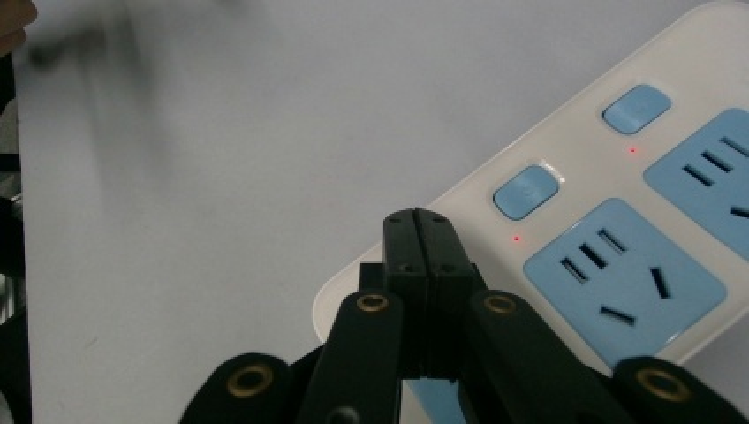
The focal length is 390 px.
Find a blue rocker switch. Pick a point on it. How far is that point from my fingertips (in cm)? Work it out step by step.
Where the fingertips would meet: at (404, 234), depth: about 11.2 cm
Blue rocker switch: at (529, 191), depth: about 11.3 cm
Forward = object depth - fingertip depth = 11.3 - 11.2 = 0.1 cm
Right of the fingertips: about 3.7 cm
Down from the fingertips: about -1.2 cm
Total distance = sqrt(forward^2 + right^2 + down^2) = sqrt(0.1^2 + 3.7^2 + (-1.2)^2) = 3.9 cm
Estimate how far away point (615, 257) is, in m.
0.100
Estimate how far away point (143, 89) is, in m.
0.228
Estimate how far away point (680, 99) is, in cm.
11.2
